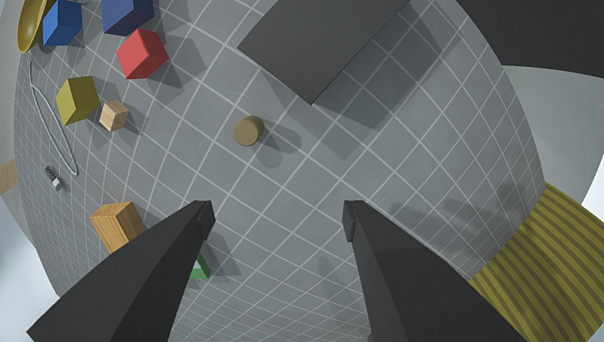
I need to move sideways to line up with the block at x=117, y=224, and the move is 19 cm left.
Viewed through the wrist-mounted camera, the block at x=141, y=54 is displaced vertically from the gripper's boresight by 9 cm up.
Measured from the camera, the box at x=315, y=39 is 11 cm away.
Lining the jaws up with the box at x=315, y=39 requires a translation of 2 cm right and 8 cm up.
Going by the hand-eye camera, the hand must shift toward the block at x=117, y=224 down.
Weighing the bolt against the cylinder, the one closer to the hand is the cylinder.
